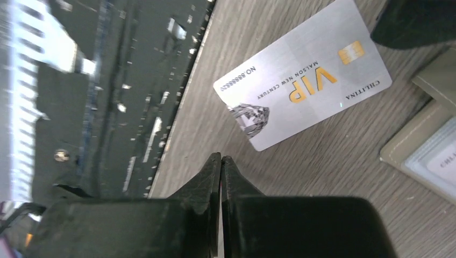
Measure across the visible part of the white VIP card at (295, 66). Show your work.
Actual span: about 5.3 cm
Edge pixels: (280, 37), (322, 119)
Apparent span = sqrt((322 - 280)^2 + (119 - 37)^2) = 92 px
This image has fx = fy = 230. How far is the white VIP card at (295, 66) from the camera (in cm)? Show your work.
Depth = focal length * actual span / apparent span = 230 * 5.3 / 92 = 13.2 cm
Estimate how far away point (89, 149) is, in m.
0.18
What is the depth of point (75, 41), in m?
0.15
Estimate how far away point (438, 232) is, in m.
0.15
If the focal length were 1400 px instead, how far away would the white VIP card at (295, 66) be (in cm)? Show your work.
Depth = focal length * actual span / apparent span = 1400 * 5.3 / 92 = 80.7 cm
